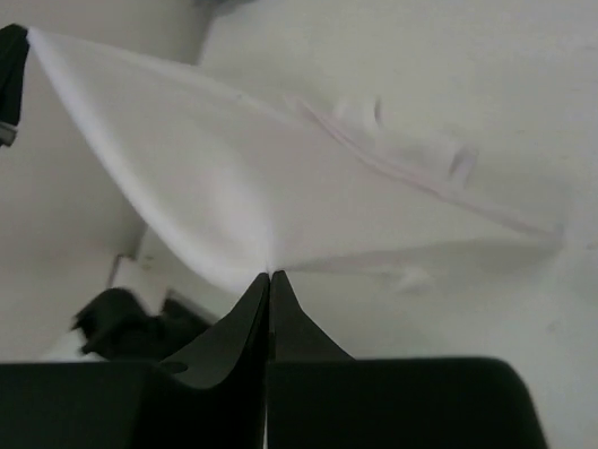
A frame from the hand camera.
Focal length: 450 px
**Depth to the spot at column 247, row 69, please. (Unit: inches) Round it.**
26 inches

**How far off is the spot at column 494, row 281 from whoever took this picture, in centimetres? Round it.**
35 centimetres

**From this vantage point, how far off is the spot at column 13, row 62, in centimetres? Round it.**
36 centimetres

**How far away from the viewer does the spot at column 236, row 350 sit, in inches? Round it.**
3 inches

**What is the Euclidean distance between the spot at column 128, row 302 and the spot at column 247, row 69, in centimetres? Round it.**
38 centimetres

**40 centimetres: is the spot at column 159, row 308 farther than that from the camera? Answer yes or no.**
Yes

